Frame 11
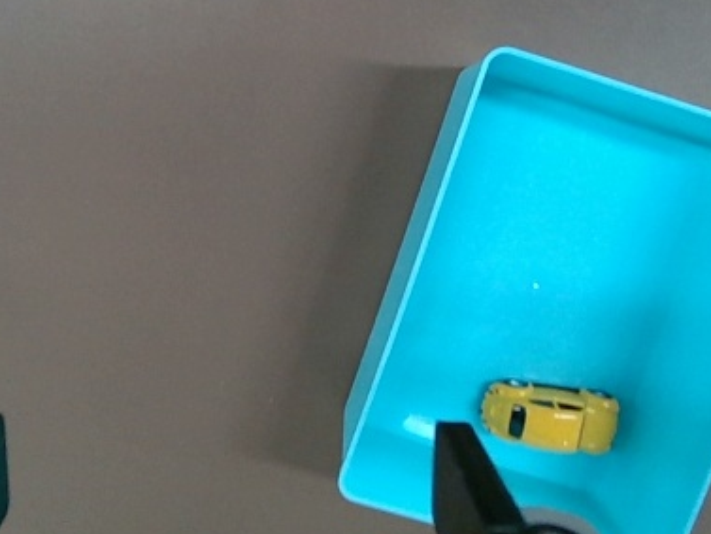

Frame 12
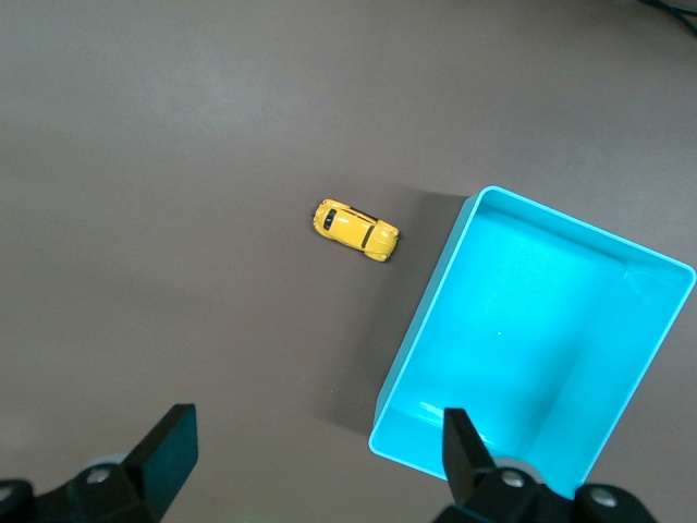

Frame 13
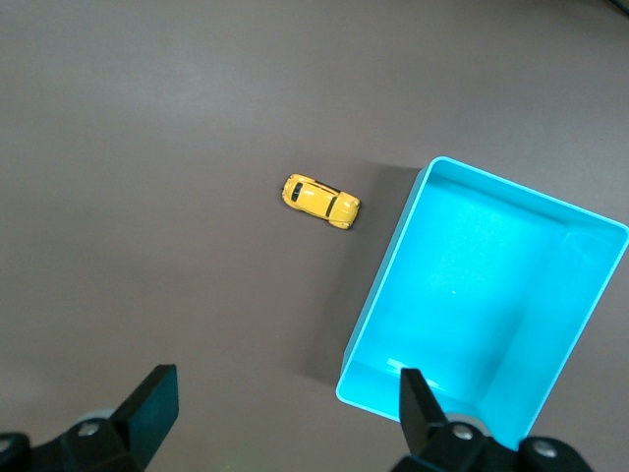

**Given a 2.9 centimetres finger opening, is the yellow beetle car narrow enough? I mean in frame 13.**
No.

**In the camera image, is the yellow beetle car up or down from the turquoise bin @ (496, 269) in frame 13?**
Up.

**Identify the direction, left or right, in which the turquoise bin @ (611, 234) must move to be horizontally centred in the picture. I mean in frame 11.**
Left.

